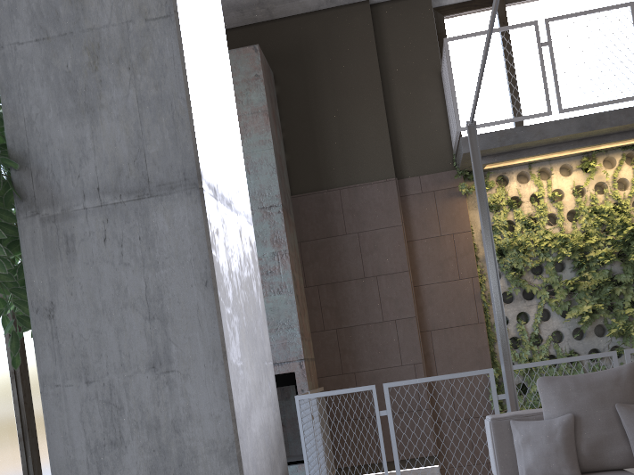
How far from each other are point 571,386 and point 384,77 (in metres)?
5.51

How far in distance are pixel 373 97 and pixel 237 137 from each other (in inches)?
271

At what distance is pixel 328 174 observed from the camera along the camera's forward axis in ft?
28.8

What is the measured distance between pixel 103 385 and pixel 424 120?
7608mm

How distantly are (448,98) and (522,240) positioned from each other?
169cm

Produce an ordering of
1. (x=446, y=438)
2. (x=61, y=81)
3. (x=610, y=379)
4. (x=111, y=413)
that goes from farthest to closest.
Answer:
(x=446, y=438), (x=610, y=379), (x=61, y=81), (x=111, y=413)

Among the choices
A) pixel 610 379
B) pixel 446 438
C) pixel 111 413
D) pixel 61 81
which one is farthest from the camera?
pixel 446 438

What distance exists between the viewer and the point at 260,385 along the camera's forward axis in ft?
6.04

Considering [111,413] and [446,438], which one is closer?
[111,413]

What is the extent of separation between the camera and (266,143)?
26.5ft

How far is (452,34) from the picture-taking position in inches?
358

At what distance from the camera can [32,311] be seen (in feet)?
5.33

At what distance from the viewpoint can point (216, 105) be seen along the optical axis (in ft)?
6.23

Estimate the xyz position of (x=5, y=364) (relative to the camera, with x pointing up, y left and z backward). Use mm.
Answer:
(-804, 1989, -4920)

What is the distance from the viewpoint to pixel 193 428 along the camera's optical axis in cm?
155

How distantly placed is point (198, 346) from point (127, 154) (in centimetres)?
42

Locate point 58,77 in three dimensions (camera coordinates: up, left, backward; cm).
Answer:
(33, 54, -169)

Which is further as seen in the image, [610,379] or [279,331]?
[279,331]

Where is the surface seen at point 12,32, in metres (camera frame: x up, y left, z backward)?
(0.43, 0.64, -1.72)

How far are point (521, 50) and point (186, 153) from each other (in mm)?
7978

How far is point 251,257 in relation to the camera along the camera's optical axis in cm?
200

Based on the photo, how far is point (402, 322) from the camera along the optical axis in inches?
331

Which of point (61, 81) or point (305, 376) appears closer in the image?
point (61, 81)
